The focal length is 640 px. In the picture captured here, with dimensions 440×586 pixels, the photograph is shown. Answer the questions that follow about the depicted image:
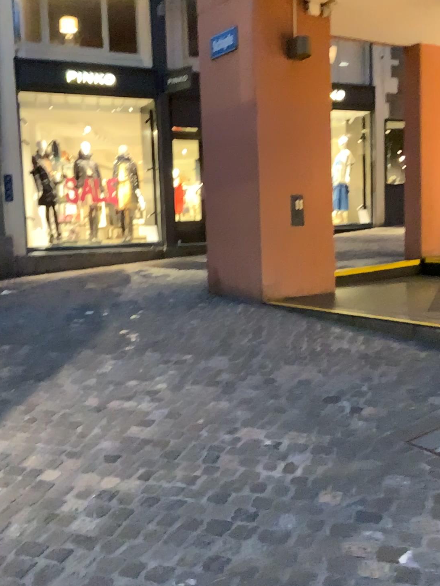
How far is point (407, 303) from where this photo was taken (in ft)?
15.8

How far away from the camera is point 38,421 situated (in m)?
3.53

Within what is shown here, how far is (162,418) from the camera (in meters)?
3.45

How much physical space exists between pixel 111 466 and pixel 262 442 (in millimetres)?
703

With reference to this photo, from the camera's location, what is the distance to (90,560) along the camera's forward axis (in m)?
2.25

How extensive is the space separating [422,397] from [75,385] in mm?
2092

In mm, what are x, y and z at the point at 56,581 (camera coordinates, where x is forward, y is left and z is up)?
(2152, 532, -942)

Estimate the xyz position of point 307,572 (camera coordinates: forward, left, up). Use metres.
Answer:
(2.07, -0.28, -0.89)

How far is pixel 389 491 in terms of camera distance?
2511 millimetres

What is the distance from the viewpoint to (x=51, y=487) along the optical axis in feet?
9.15

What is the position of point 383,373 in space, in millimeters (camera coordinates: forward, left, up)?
(3837, -978, -478)

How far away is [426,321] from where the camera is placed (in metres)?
4.42

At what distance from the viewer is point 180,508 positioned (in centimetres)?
253

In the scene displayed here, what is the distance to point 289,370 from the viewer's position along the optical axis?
159 inches

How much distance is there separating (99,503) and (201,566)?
0.63 m

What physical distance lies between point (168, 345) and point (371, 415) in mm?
1926
